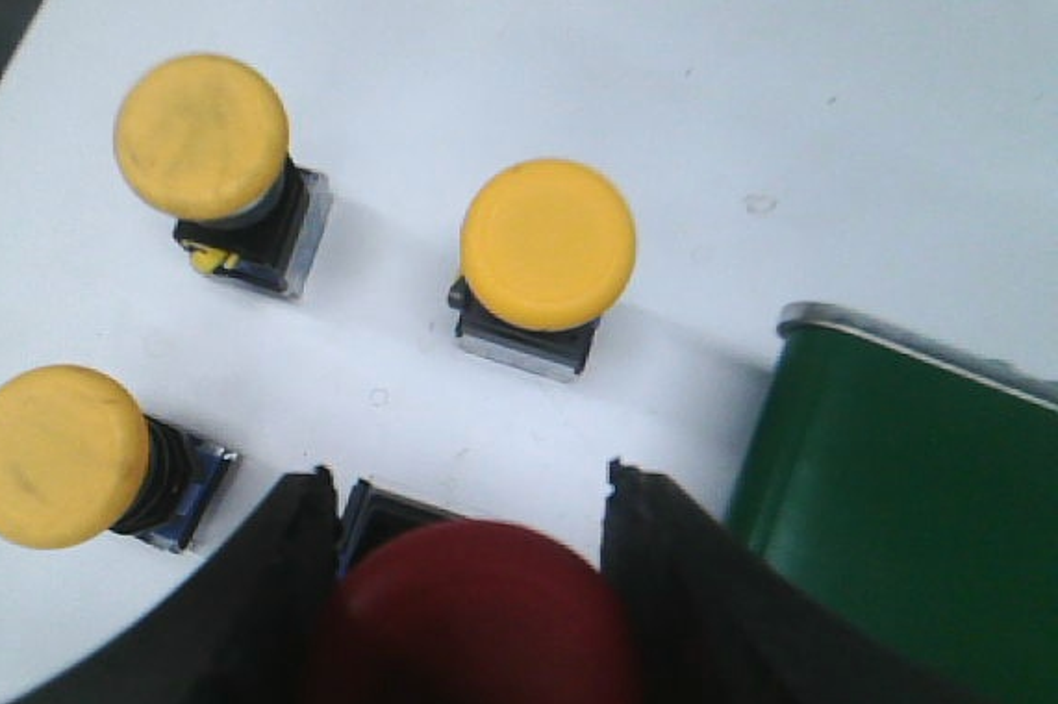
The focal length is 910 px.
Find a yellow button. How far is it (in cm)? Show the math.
Pixel: (549, 226)
Edges: (462, 245), (634, 245)
Span in pixels = 634 - 462 = 172 px
Actual span ≈ 3.7 cm
Distance from the camera = focal length * actual span / span in pixels = 910 * 3.7 / 172 = 19.6 cm
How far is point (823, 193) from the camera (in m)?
0.277
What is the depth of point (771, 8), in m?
0.290
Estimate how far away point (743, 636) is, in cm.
8.0
